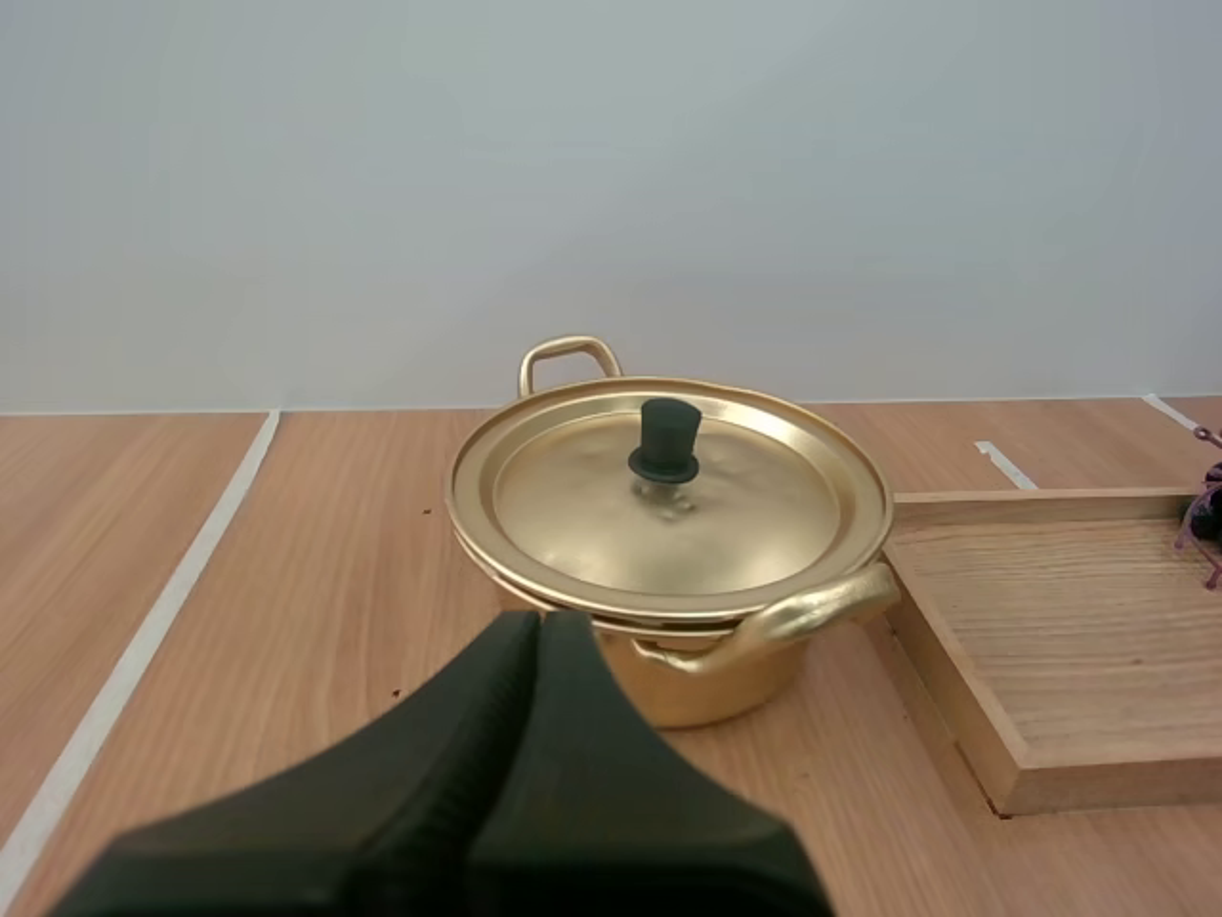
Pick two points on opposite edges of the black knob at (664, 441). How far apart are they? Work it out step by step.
Real size ~ 3.2 cm
Edge pixels: (662, 482), (668, 399)
Apparent size = sqrt((668 - 662)**2 + (482 - 399)**2) = 83 px
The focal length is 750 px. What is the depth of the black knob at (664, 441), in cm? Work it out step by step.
Depth = focal length * real size / apparent size = 750 * 3.2 / 83 = 28.9 cm
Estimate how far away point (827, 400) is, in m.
0.519
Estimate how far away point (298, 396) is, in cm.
47.5
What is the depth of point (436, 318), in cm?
45.7
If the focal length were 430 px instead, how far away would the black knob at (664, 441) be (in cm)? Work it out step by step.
Depth = focal length * real size / apparent size = 430 * 3.2 / 83 = 16.6 cm
